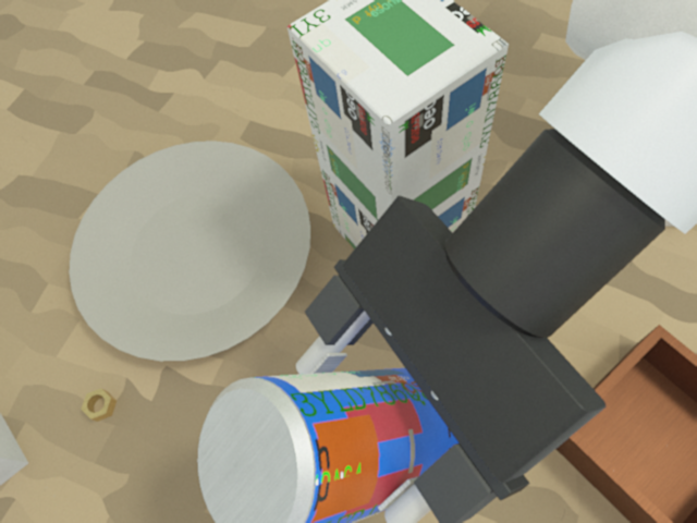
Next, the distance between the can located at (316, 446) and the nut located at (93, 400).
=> The distance from the can located at (316, 446) to the nut located at (93, 400) is 27 centimeters.
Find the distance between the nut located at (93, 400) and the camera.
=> In this image, the depth of the nut located at (93, 400) is roughly 42 centimeters.
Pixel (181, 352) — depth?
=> The depth of pixel (181, 352) is 42 centimeters.
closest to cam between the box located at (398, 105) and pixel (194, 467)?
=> Checking the box located at (398, 105) against pixel (194, 467), the one with less depth is the box located at (398, 105).
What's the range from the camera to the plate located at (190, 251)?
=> Relative to the camera, the plate located at (190, 251) sits at a depth of 47 centimeters.
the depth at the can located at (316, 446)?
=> The can located at (316, 446) lies at roughly 21 centimeters from the camera.
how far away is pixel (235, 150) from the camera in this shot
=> In camera coordinates, pixel (235, 150) has a depth of 49 centimeters.
